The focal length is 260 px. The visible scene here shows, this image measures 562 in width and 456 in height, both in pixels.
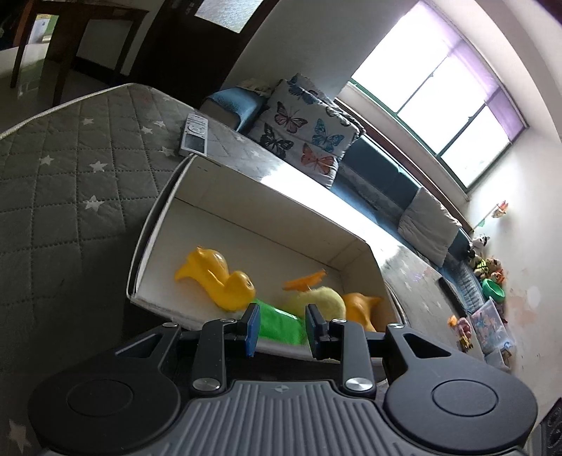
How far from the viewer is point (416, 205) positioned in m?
1.90

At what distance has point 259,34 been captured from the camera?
140.8 centimetres

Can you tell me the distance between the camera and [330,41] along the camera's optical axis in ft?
4.60

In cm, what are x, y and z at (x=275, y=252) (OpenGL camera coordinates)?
(-1.0, -0.6, -33.9)

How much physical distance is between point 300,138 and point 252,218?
1337mm

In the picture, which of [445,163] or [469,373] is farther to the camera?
[445,163]

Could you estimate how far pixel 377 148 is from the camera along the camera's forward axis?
5.803ft

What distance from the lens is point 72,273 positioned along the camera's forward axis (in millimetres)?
172

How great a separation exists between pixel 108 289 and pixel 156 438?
0.631 feet

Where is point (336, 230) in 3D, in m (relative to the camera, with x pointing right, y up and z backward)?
(0.072, 0.024, -0.349)

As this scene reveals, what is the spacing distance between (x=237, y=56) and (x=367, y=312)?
198.8 cm

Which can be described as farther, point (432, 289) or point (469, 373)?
point (432, 289)

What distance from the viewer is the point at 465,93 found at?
1.94 metres

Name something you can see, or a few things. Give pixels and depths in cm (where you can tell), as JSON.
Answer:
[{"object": "yellow plastic duck", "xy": [218, 281], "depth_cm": 21.9}, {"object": "fluffy yellow duck", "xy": [321, 298]}, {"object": "remote control", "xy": [195, 134], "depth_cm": 40.8}, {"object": "green toy", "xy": [278, 324], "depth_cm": 22.2}, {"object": "white box", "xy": [246, 196], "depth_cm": 29.9}, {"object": "quilted desk", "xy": [70, 175], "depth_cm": 22.4}]

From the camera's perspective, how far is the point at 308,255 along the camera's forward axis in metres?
0.38

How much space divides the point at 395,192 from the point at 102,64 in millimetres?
2820

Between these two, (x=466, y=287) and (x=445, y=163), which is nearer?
(x=466, y=287)

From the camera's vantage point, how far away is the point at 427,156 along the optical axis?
230.4 centimetres
